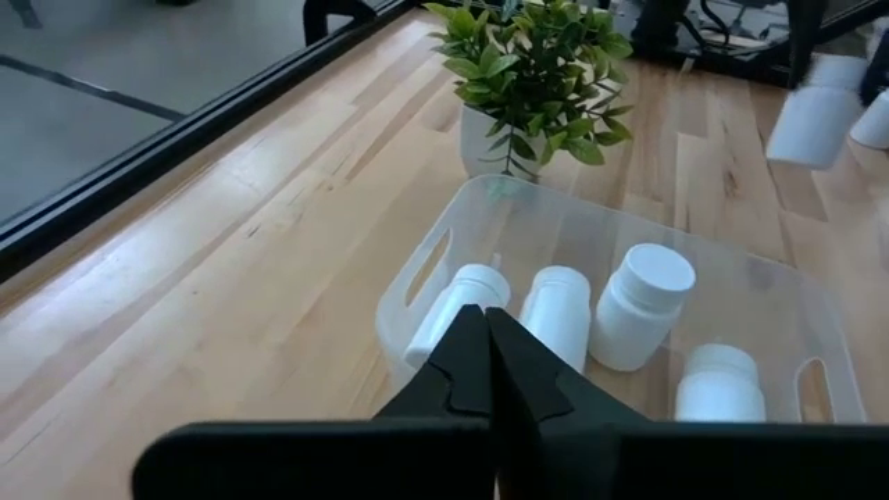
**The white cap at pixel (653, 278) less wide than 50 millimeters? Write 1 for yes and 0 for no.**
1

